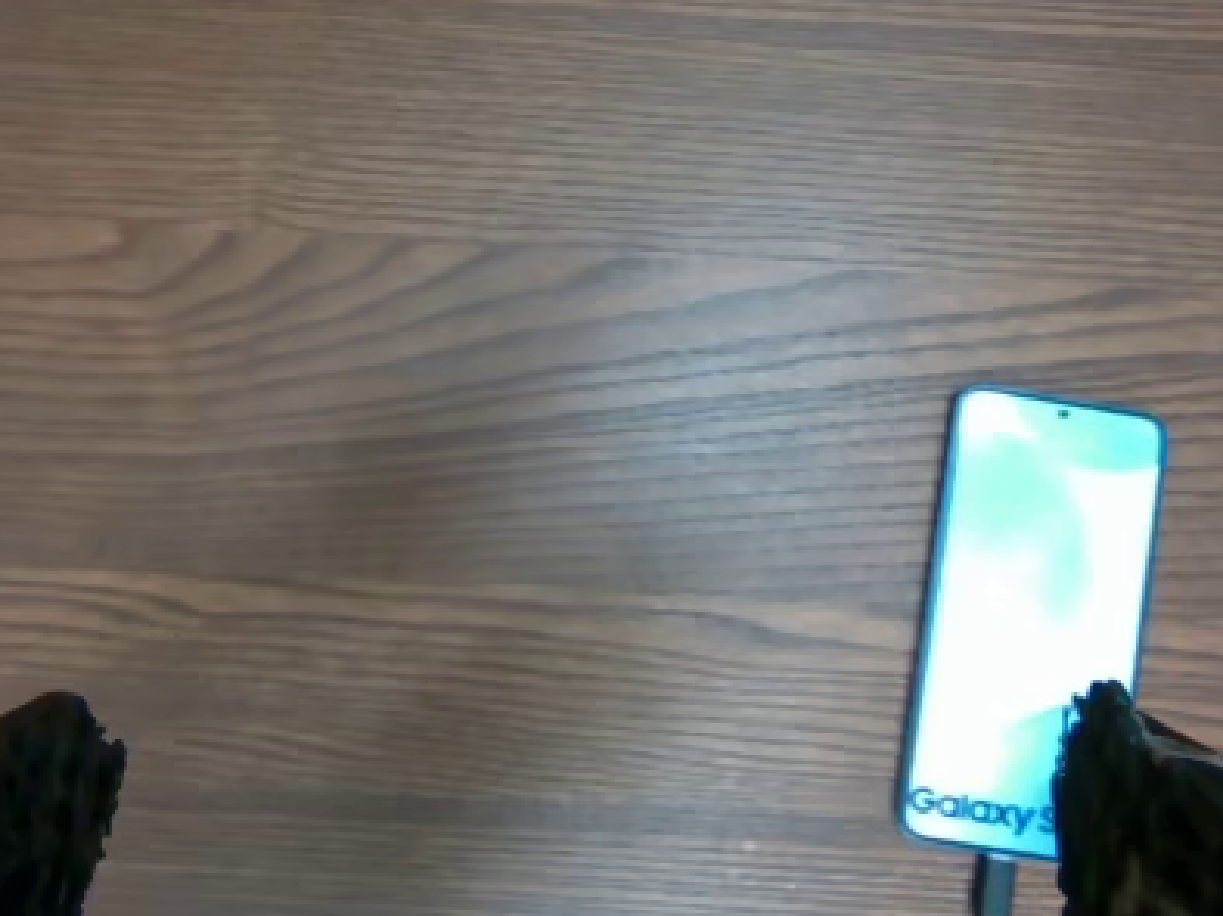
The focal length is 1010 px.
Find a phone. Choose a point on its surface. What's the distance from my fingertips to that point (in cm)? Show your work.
Where the fingertips would meet: pixel (588, 753), depth: about 9.5 cm
Phone: pixel (1041, 566), depth: about 35.0 cm
Forward = object depth - fingertip depth = 35.0 - 9.5 = 25.5 cm
Right of the fingertips: about 15.5 cm
Down from the fingertips: about 2.6 cm
Distance = sqrt(forward^2 + right^2 + down^2) = sqrt(25.5^2 + 15.5^2 + 2.6^2) = 30.0 cm
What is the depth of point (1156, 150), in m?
0.372
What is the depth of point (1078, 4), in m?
0.376
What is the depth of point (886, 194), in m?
0.367
